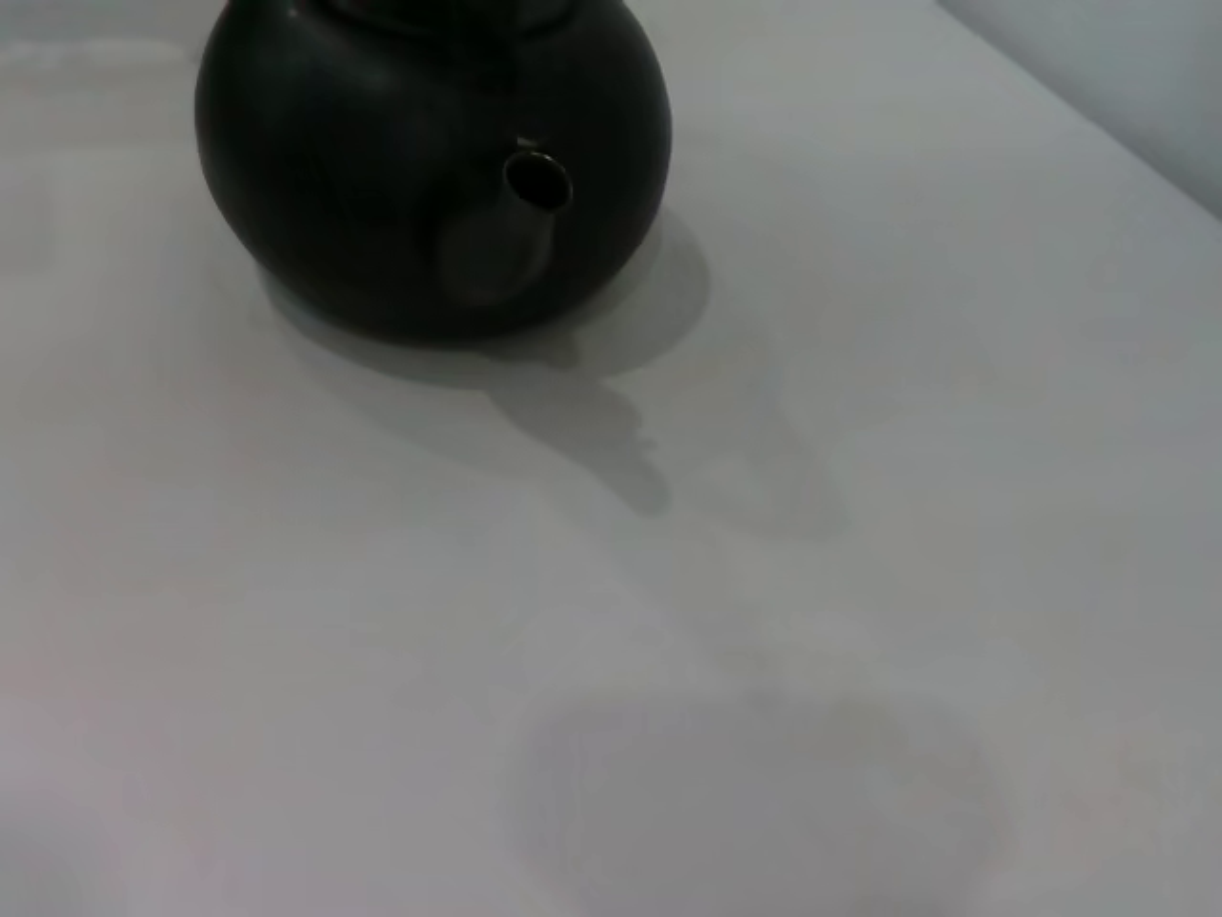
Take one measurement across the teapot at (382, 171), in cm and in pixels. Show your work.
Actual span: about 12.3 cm
Edges: (205, 171), (667, 171)
Apparent span = 667 - 205 = 462 px
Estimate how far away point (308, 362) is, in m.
0.322
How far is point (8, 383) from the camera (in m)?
0.304
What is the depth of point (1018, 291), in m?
0.385
